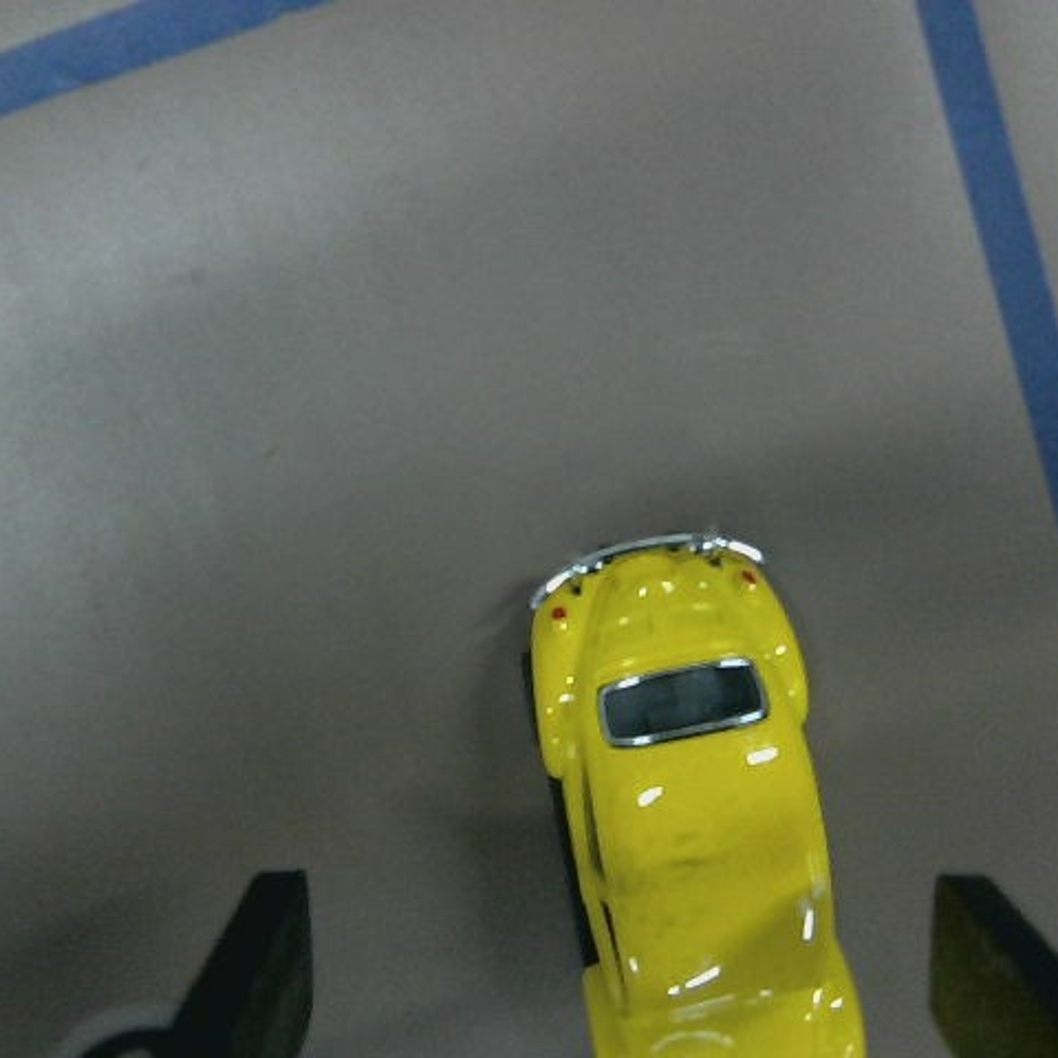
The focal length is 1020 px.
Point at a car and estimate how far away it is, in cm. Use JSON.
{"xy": [666, 671], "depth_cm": 16.5}
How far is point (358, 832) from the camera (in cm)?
19.1
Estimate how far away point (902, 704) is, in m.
0.193
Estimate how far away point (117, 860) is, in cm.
19.0
